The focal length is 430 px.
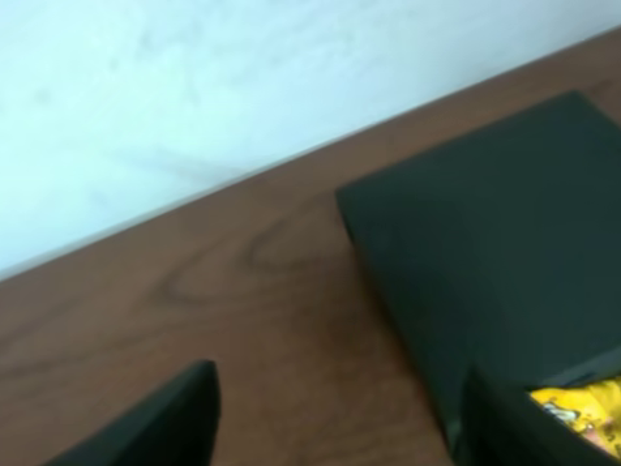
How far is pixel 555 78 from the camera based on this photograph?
431mm

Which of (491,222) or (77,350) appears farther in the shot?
(77,350)

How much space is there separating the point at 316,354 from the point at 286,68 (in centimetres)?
27.0

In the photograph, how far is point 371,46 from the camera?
1.375ft

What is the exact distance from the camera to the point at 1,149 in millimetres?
407

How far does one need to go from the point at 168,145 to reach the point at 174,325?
0.610 feet

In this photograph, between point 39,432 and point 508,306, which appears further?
point 39,432

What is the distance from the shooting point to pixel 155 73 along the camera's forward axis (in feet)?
1.279

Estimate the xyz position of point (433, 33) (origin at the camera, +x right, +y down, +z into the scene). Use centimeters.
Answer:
(12.6, -20.4, 42.4)

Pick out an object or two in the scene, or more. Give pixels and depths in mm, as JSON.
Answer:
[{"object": "white wall", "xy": [179, 90], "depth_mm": 406}, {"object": "lid", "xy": [543, 221], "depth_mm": 257}]

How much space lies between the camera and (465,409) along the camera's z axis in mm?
90

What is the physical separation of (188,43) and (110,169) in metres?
0.158

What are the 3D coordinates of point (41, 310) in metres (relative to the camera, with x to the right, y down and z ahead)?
(-0.262, 0.075, 0.428)

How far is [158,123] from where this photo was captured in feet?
1.397

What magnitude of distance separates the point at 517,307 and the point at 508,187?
87 millimetres

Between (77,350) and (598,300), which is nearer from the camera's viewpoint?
(598,300)

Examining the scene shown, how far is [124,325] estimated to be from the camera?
15.48 inches

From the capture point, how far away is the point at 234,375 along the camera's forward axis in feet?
1.116
